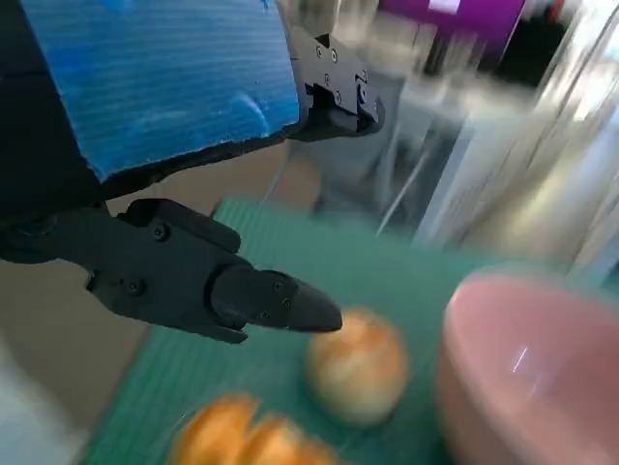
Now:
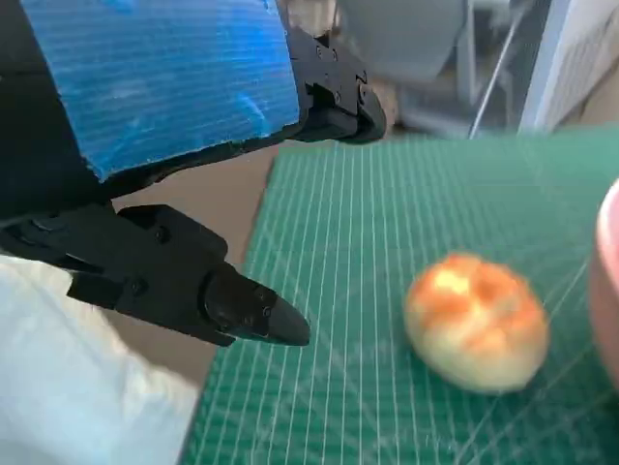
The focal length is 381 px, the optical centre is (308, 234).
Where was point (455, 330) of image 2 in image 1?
[339, 368]
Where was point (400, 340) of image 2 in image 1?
[294, 376]
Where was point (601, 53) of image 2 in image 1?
[478, 202]
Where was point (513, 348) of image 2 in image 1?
[376, 390]
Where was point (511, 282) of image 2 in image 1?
[384, 342]
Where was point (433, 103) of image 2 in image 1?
[351, 201]
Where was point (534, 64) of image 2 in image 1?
[432, 194]
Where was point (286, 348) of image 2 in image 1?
[199, 365]
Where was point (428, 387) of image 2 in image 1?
[311, 412]
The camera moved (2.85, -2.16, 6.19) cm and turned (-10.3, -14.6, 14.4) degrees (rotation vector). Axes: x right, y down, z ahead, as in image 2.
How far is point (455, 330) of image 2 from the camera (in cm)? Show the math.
In image 1: (339, 368)
Lens distortion: small
Corrected for the turn = (339, 368) rotated by (10.3, 14.6, -14.4) degrees = (462, 277)
Shift in y = 277 - 330 = -53 px
Pixels from centre = 277 - 234 = 43 px
Depth = (focal length * move down - pixels from centre * move ahead) / shift = (381 * (-2.16) - 43 * 6.19) / (-53) = (-822.96 - 266.17) / (-53) = -1089.13 / (-53) = 20.5 cm
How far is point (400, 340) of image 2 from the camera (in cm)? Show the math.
In image 1: (294, 376)
Lens distortion: small
Corrected for the turn = (294, 376) rotated by (10.3, 14.6, -14.4) degrees = (417, 293)
Shift in y = 293 - 340 = -47 px
Pixels from centre = 293 - 234 = 59 px
Depth = (focal length * move down - pixels from centre * move ahead) / shift = (381 * (-2.16) - 59 * 6.19) / (-47) = (-822.96 - 365.21) / (-47) = -1188.17 / (-47) = 25.3 cm
